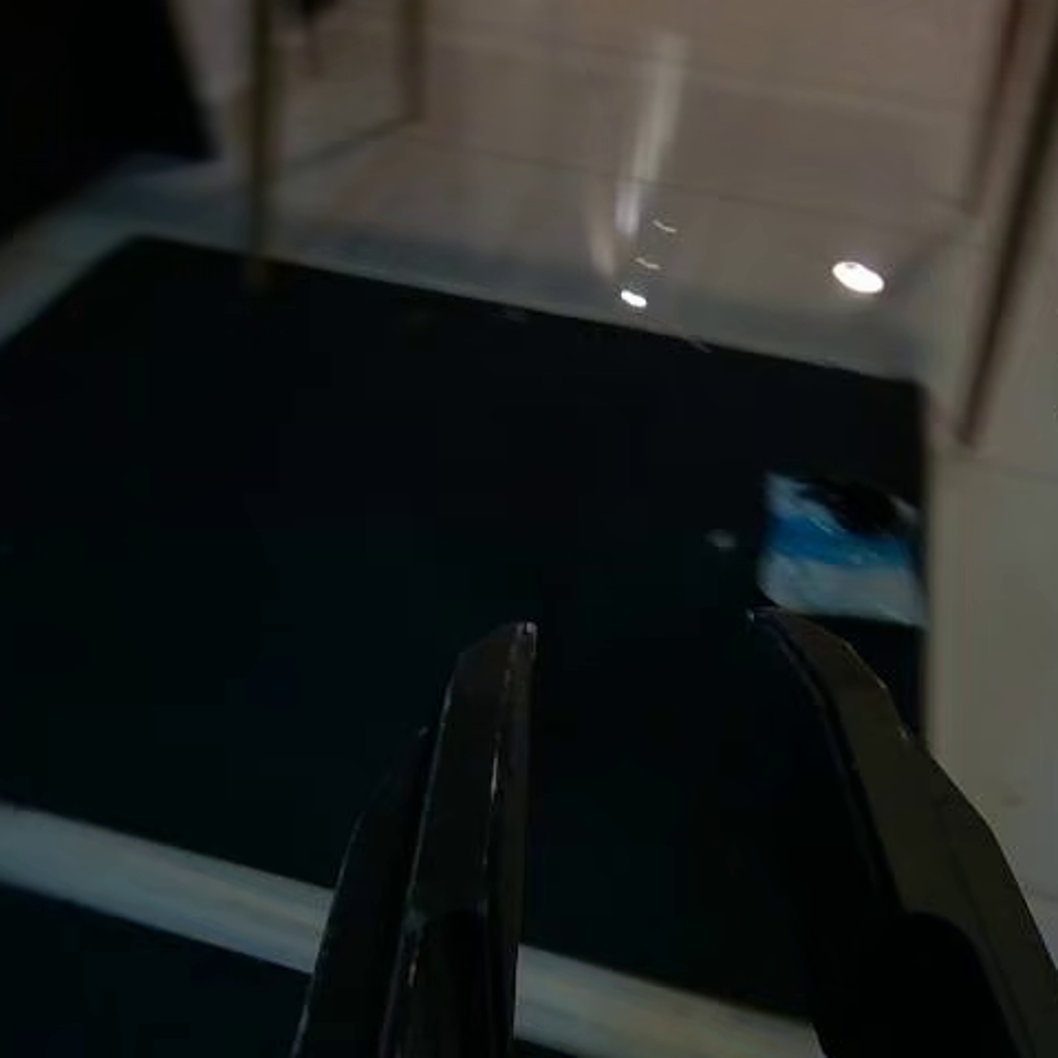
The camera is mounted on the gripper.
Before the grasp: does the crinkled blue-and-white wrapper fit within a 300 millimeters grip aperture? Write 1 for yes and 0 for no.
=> 1
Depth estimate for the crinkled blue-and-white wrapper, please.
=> about 966 millimeters
